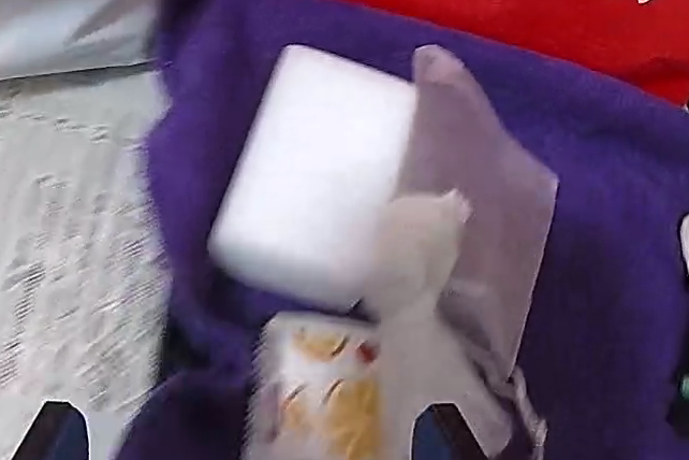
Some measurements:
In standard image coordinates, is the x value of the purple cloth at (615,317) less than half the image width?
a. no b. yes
a
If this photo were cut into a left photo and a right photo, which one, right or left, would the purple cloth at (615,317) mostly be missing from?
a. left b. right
a
